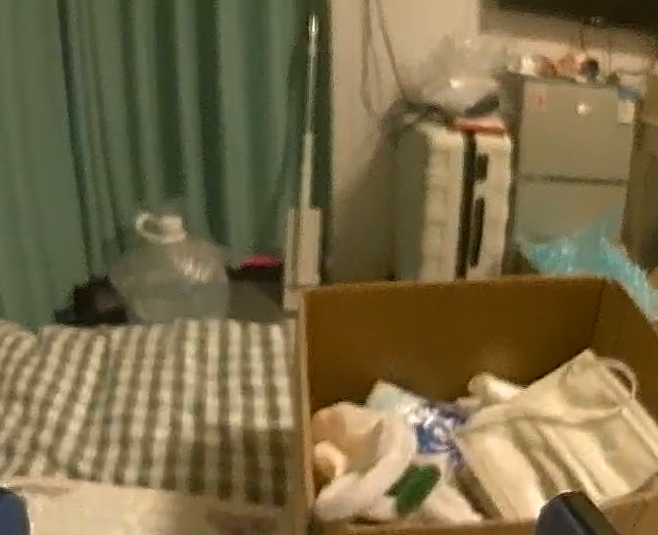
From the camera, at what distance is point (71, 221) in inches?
79.46

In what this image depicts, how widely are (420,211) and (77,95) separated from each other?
1189 millimetres

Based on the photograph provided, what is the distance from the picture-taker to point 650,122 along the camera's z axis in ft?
6.413

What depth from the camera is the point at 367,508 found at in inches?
9.20

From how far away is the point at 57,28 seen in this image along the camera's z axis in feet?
6.041

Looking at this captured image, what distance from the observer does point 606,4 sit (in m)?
1.892

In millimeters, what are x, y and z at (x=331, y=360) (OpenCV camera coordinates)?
(2, 60, 406)

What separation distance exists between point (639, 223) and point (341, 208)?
1077 mm

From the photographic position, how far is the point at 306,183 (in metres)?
2.058

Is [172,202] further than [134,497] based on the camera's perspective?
Yes

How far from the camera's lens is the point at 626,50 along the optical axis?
1978 mm

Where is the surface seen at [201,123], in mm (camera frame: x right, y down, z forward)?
(-433, -503, 2112)

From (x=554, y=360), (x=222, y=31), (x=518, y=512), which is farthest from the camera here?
(x=222, y=31)

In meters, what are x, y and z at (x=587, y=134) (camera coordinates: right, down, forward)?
(0.768, -0.403, 1.739)

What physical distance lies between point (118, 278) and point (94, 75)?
0.825 metres

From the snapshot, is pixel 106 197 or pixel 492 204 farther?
pixel 106 197

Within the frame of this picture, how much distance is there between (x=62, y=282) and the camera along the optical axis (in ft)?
6.356

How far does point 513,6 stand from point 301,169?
35.99 inches

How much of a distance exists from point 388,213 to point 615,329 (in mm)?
1809

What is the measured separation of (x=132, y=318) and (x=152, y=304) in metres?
0.080

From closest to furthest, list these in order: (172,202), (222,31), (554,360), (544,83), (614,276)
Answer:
(554,360)
(614,276)
(544,83)
(222,31)
(172,202)

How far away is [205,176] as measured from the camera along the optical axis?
2.174m

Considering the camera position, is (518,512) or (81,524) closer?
(518,512)
